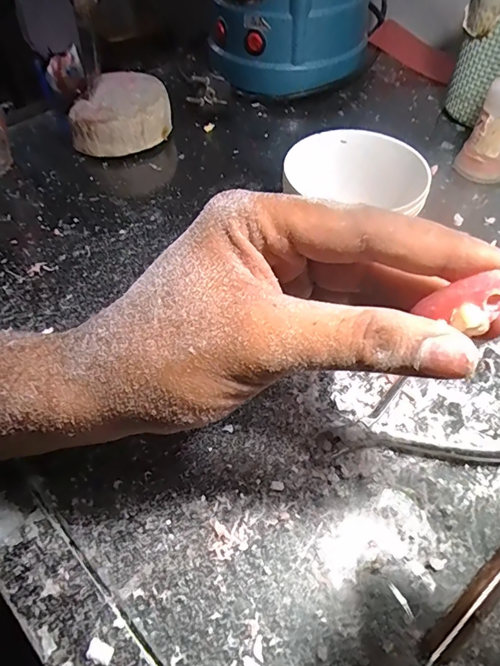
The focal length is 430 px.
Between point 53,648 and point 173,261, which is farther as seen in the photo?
point 53,648

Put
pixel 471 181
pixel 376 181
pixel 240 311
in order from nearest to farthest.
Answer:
pixel 240 311, pixel 376 181, pixel 471 181

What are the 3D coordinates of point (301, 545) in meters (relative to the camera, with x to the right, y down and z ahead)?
(0.024, 0.098, 0.200)

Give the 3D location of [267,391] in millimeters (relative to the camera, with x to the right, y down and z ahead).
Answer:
(10, 33, 246)

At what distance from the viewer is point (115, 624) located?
18.4cm

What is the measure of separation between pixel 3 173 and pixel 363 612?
1.369ft

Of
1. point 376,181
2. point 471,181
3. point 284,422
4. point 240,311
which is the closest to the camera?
point 240,311

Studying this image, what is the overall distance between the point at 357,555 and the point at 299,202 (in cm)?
15.8

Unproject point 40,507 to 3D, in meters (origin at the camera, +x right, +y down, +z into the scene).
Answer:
(-0.103, 0.086, 0.214)

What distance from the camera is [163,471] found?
22.0 centimetres

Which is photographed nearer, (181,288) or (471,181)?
(181,288)

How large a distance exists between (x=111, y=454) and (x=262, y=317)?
142 millimetres

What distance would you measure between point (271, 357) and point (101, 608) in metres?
0.146

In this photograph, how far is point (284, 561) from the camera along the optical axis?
7.72 inches

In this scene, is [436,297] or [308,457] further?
[308,457]

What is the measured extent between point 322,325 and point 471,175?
311mm

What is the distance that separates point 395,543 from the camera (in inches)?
7.85

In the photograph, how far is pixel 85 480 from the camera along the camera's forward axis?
22.1 centimetres

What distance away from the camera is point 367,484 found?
217 millimetres

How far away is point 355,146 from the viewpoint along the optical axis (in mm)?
311

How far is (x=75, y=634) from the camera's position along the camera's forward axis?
183 mm

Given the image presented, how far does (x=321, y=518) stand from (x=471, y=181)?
307 mm

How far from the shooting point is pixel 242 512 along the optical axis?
0.683ft
